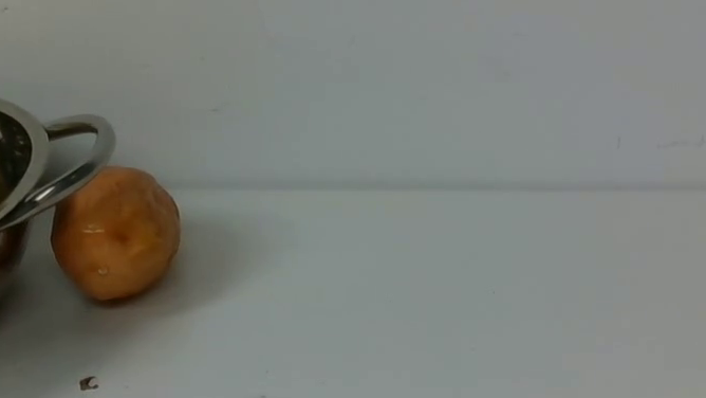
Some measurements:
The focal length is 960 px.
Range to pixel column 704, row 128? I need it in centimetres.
roughly 55.2 centimeters

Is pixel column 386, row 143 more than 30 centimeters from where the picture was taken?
yes

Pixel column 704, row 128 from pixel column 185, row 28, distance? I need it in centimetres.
roughly 29.9 centimeters

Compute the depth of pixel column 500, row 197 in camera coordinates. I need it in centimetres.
roughly 56.9 centimeters

